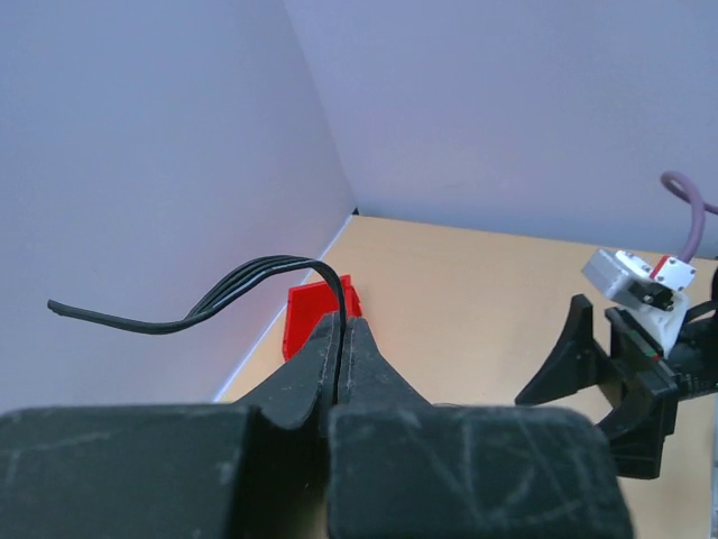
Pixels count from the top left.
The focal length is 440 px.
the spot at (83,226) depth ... 54.9 centimetres
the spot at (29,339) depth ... 52.1 centimetres
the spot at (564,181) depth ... 76.2 centimetres
